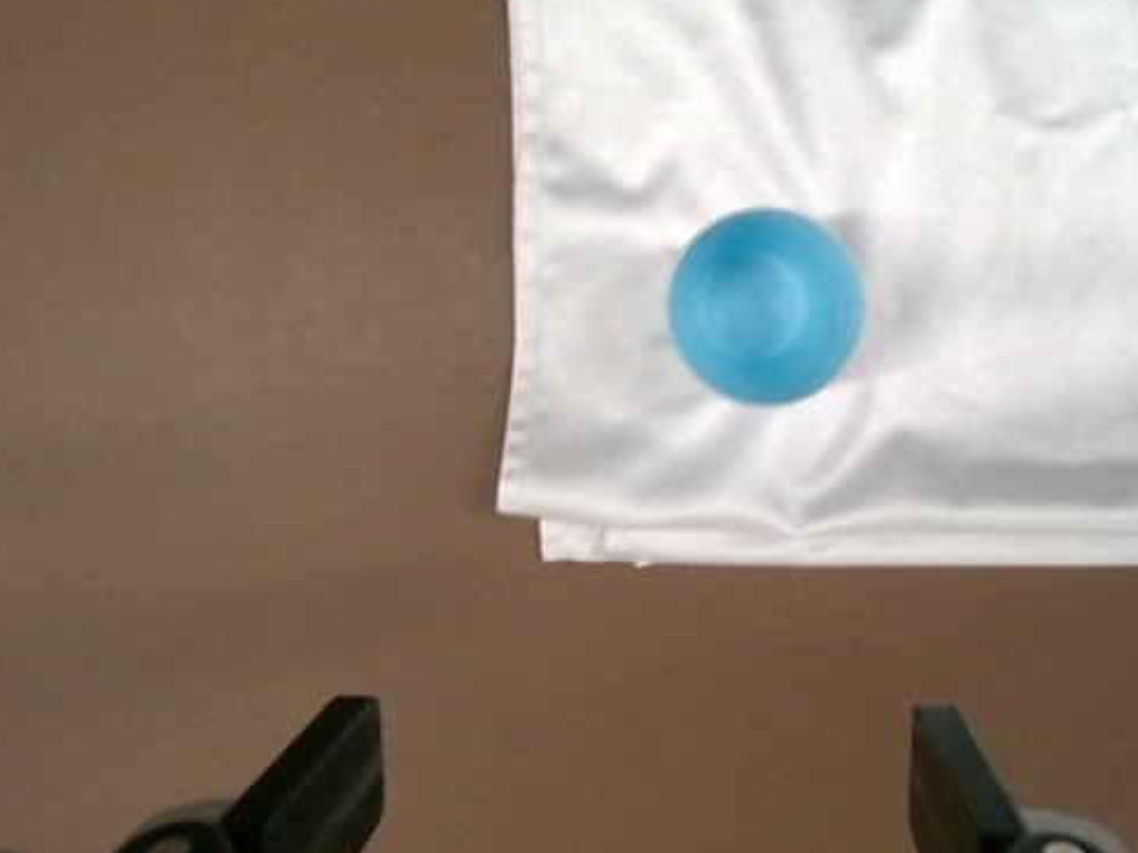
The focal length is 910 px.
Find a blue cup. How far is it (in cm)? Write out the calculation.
Pixel: (768, 294)
Opposite edges: (697, 237), (834, 373)
Size in the image = √((834 − 697)² + (373 − 237)²) = 193 px
Actual size ≈ 7.3 cm
Distance from the camera = focal length × actual size ÷ size in the image = 910 × 7.3 ÷ 193 = 34.4 cm
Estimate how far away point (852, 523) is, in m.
0.428
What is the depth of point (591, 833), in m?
0.456
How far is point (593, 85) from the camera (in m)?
0.410
